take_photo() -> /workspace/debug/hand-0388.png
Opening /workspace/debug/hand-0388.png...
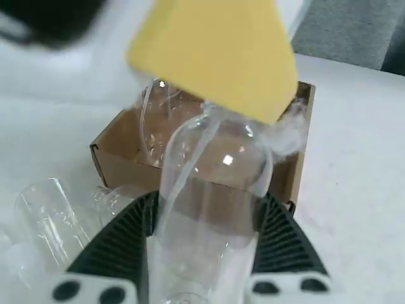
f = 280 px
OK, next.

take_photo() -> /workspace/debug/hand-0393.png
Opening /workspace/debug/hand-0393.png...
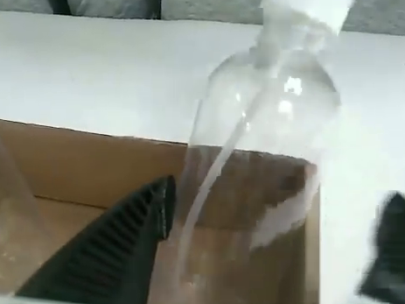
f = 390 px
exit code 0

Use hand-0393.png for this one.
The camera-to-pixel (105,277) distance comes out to 3.6 in.
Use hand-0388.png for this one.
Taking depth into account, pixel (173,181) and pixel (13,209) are 7.8 in apart.
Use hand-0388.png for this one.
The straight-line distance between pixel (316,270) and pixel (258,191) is 2.0 in.
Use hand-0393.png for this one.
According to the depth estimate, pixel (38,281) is 3.3 in from the camera.
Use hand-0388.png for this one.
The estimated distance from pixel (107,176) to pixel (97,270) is 7.1 in.
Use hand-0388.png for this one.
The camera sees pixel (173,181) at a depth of 5.2 in.
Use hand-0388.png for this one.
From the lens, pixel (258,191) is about 5.1 in away.
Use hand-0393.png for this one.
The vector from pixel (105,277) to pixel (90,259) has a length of 0.3 in.
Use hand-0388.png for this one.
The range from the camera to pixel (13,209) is 9.9 in.
